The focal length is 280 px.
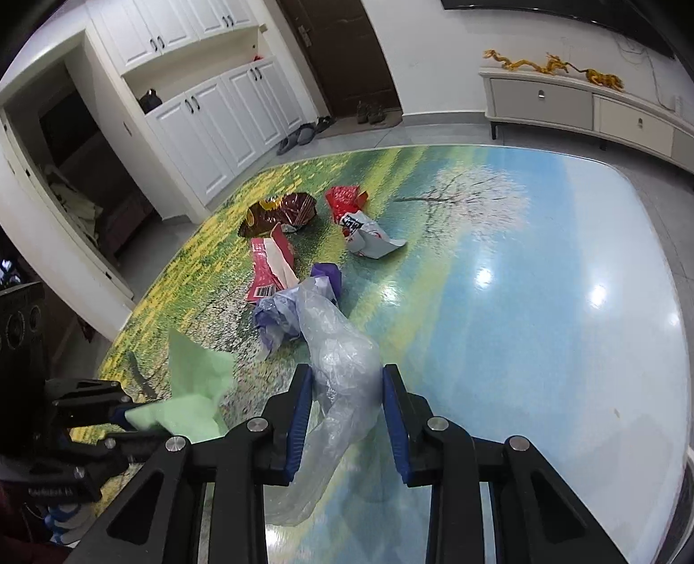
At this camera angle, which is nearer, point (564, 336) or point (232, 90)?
point (564, 336)

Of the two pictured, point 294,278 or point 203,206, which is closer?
point 294,278

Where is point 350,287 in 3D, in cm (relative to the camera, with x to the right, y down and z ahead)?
(0.3, 0.4, 19.6)

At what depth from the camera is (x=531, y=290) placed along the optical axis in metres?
0.141

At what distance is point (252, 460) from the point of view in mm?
59

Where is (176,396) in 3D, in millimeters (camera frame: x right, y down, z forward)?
(-96, 62, 124)

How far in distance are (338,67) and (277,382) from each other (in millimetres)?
2838

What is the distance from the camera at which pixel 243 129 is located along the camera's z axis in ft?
6.218

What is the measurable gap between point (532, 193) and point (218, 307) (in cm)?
30.5

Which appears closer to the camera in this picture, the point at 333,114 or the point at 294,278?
the point at 294,278

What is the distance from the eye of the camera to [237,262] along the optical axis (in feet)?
0.917

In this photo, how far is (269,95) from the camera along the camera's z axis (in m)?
2.016

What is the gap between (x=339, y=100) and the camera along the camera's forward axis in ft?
7.738

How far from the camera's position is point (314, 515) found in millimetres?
100

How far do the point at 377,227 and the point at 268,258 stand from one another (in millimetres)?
87

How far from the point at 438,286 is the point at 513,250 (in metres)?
0.062

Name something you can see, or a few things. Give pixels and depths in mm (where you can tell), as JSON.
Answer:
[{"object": "bench", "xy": [529, 259], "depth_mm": 155}, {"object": "red-and-white packet", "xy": [359, 219], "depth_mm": 207}, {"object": "purple wad", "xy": [278, 317], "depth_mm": 159}, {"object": "clear plastic bag", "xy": [342, 362]}, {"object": "brown foil packet", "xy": [278, 212], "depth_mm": 256}, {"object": "pink wrapper", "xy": [269, 264], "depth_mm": 205}]

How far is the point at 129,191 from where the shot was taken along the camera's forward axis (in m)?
2.378
